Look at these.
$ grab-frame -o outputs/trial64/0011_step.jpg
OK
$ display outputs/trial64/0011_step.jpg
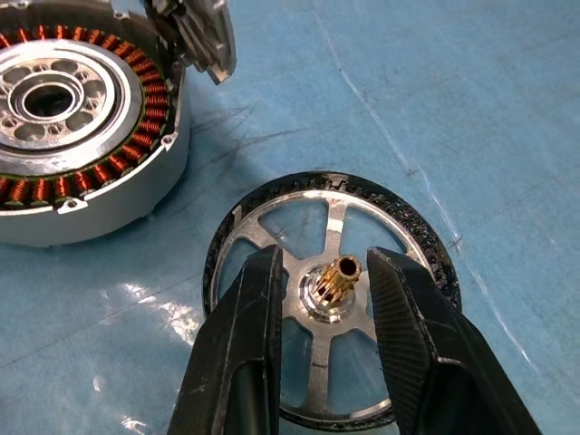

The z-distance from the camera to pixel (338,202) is 140 mm.
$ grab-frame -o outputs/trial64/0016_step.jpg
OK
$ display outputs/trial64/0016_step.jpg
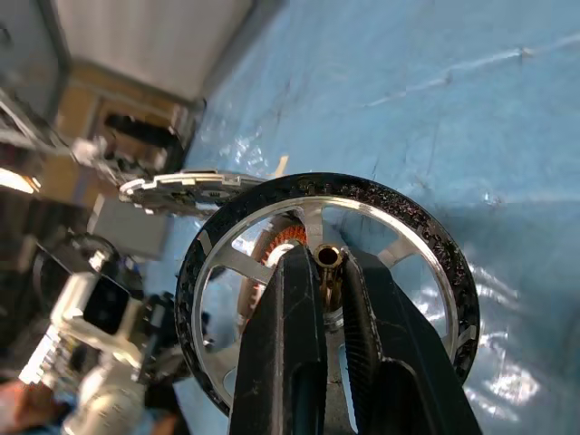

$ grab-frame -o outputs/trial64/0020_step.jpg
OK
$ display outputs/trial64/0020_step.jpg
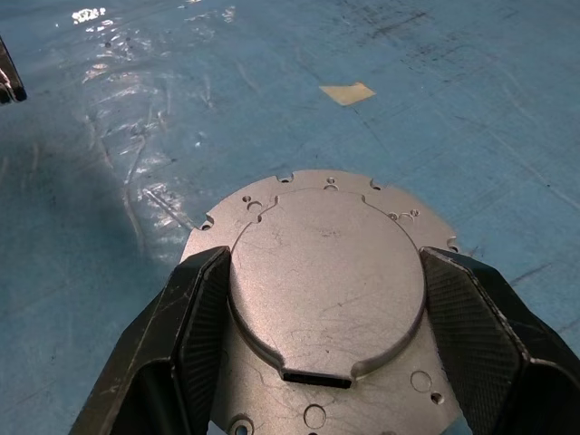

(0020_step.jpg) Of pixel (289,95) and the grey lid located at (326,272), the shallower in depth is the grey lid located at (326,272).
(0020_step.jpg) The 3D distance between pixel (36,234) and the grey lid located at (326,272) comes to 161 mm.
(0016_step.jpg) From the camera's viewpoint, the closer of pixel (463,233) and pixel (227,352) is pixel (227,352).
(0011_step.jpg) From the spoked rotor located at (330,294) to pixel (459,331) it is 46 mm.
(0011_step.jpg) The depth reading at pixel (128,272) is 123 mm.
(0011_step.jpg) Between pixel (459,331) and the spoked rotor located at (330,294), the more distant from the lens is the spoked rotor located at (330,294).
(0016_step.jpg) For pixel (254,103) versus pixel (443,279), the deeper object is pixel (254,103).
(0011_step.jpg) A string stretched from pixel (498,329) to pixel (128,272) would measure 139 mm.
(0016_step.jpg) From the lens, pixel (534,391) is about 110 mm away.
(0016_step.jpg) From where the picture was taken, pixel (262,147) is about 430 mm away.
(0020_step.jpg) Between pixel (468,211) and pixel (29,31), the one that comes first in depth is pixel (468,211).
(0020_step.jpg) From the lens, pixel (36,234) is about 179 mm away.
